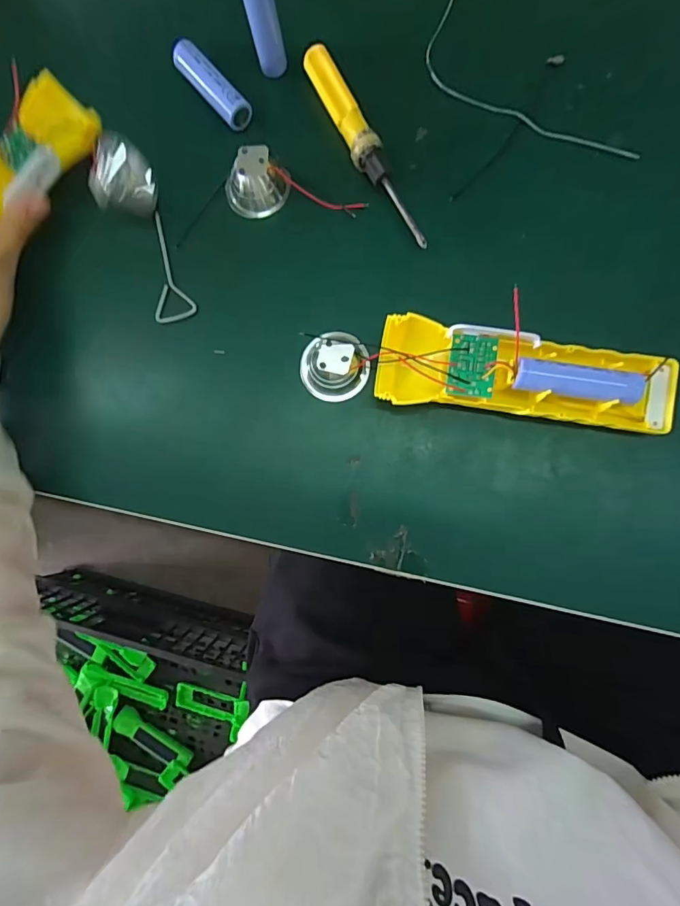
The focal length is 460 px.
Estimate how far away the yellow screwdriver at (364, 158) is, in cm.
29.4
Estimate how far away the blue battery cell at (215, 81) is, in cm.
31.1
